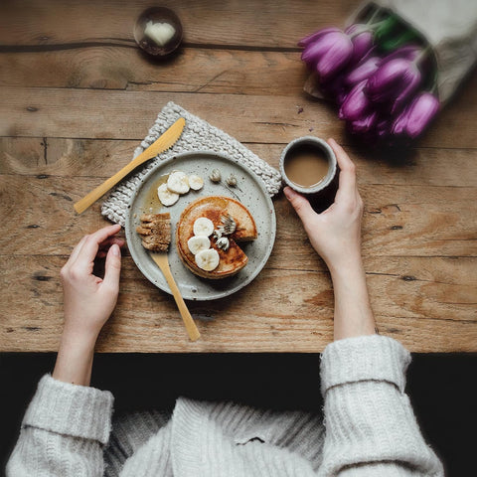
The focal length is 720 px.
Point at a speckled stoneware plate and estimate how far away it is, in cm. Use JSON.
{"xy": [240, 193], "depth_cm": 101.1}
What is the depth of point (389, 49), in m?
0.979
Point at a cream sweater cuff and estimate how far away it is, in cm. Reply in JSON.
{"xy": [71, 409], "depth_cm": 95.1}
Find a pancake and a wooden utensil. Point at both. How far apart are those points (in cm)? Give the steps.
Pancake: at (216, 217), depth ≈ 96.8 cm
Wooden utensil: at (133, 164), depth ≈ 99.3 cm
Gap in the image plane ≈ 13.6 cm
Depth gap = 99.3 − 96.8 = 2.5 cm
Distance = √(gap in the image plane² + depth gap²) = √(13.6² + 2.5²) = 13.8 cm
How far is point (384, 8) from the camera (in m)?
0.978
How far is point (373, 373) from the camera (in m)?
0.946
